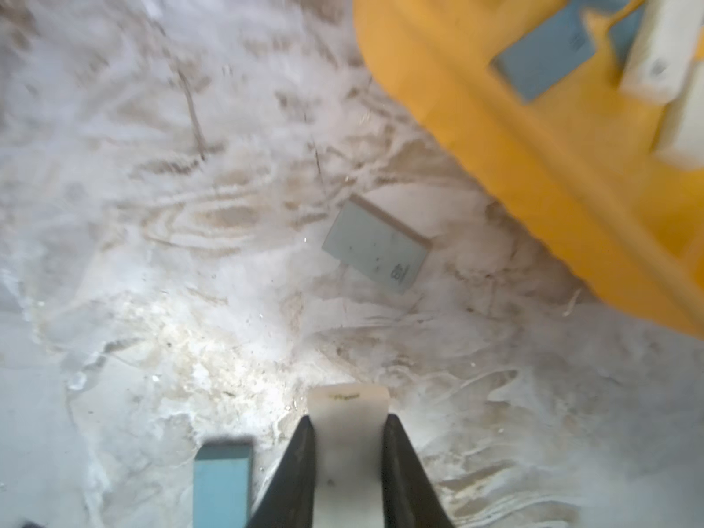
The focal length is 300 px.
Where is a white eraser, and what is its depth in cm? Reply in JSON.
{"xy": [662, 50], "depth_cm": 12.9}
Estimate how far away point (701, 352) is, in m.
0.176
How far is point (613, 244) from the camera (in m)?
0.097
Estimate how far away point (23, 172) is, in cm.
12.5
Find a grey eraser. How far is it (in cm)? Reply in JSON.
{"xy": [369, 240], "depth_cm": 13.5}
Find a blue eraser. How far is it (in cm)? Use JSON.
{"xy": [556, 46], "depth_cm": 13.2}
